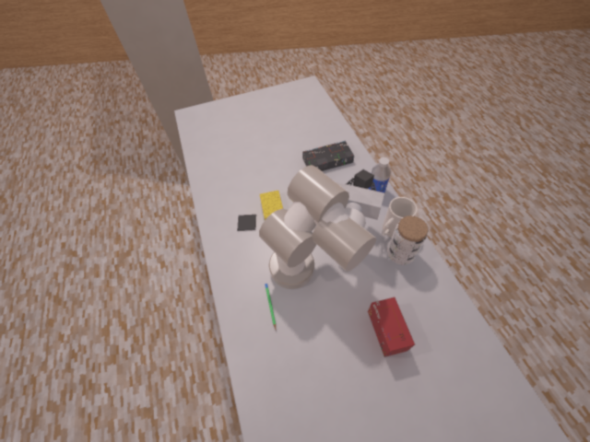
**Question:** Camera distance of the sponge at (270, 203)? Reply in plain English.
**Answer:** Somewhere near 1.024 metres.

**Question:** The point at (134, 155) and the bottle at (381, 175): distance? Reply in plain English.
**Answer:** Roughly 2.052 metres in a straight line.

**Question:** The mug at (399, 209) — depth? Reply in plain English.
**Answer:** That's 0.966 metres.

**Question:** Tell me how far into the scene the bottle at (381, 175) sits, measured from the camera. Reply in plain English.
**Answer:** Somewhere near 0.976 metres.

